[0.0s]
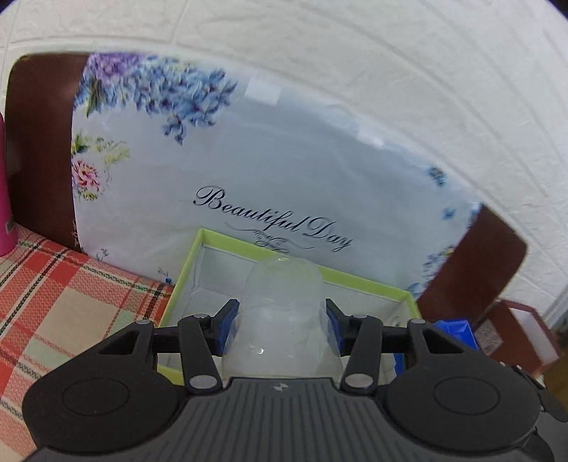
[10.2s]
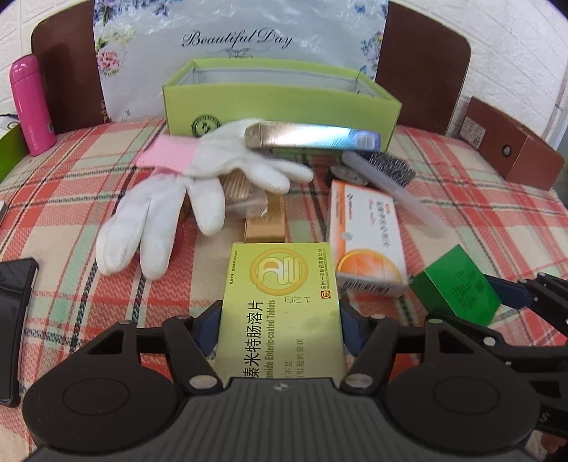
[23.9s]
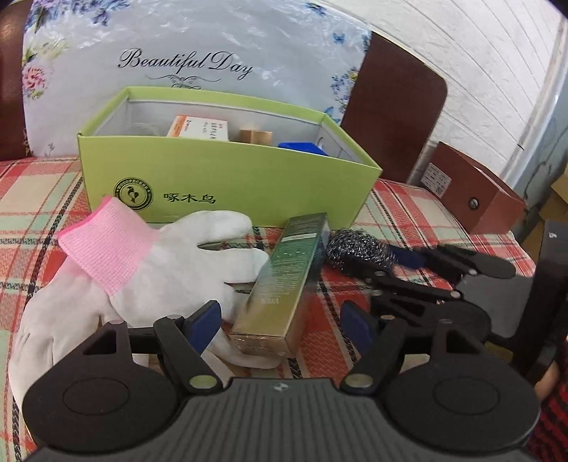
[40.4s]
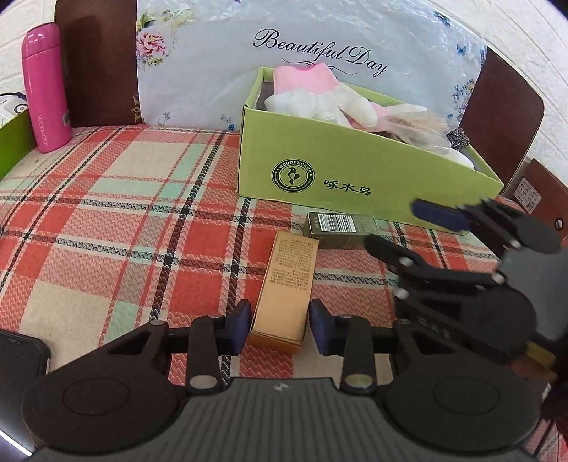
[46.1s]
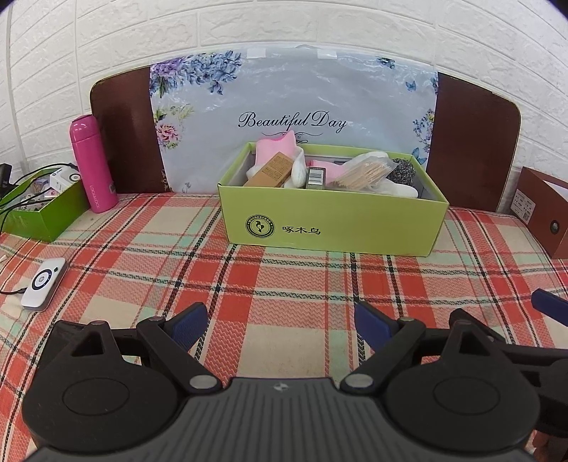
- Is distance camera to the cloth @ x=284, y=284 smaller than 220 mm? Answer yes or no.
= No
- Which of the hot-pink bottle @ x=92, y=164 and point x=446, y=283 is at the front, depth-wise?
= point x=446, y=283
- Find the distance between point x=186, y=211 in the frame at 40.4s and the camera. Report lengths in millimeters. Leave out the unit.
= 212
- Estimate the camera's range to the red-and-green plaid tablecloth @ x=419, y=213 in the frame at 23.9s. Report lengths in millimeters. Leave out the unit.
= 391
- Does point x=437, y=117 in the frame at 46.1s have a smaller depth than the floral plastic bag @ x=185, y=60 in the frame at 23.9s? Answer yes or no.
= No
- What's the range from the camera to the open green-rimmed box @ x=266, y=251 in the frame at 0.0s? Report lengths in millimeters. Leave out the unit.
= 279
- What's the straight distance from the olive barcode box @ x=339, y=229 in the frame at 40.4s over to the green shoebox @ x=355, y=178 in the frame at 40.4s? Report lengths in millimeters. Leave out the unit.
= 50
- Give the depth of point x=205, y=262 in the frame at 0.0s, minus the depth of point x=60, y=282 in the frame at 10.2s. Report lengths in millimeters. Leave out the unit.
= 120
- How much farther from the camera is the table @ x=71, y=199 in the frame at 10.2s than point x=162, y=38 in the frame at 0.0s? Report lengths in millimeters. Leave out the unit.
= 50
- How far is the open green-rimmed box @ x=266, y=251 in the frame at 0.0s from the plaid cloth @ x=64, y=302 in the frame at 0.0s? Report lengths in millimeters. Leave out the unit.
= 242
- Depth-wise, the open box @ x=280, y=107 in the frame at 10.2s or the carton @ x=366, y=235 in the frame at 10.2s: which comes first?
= carton
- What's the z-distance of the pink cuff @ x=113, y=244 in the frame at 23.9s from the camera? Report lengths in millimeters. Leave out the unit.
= 147
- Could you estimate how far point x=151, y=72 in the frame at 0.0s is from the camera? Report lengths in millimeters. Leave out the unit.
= 178
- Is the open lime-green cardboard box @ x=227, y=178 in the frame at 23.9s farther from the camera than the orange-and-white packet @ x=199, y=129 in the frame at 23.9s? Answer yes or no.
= No
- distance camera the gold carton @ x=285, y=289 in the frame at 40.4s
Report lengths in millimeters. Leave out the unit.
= 151
